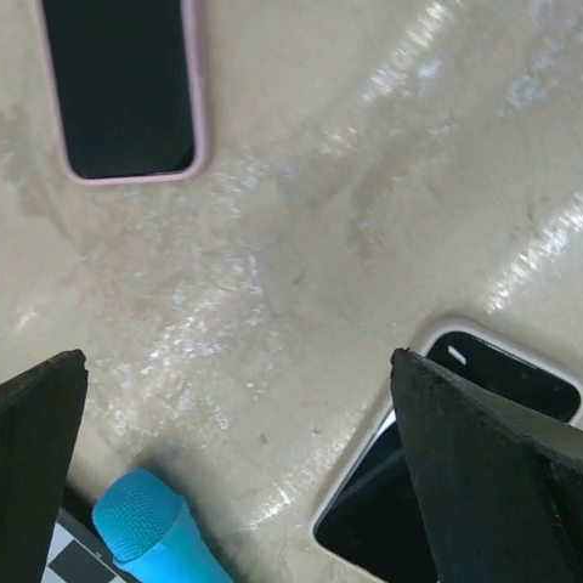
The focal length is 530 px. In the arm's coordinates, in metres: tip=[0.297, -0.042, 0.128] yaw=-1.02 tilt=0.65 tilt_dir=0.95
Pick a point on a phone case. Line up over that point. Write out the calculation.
Phone case: at (190, 45)
Going straight down, the gripper lands at: (305, 301)
Offset right in the image ≈ -0.049 m
Offset up in the image ≈ 0.116 m
Image right, in the arm's axes = (cos(yaw), sin(yaw)) = (cos(-1.02), sin(-1.02)) = (0.523, -0.852)
Image up, in the arm's axes = (-sin(yaw), cos(yaw)) = (0.852, 0.523)
Move = offset right × image right + offset up × image up = -0.049 × (0.523, -0.852) + 0.116 × (0.852, 0.523) = (0.073, 0.102) m
Target = tip + move = (0.297, -0.042) + (0.073, 0.102) = (0.370, 0.060) m
Distance to move = √(0.073² + 0.102²) = 0.125 m
Lined up to begin with (within 0.02 m)? 0.125 ≥ 0.02, so no
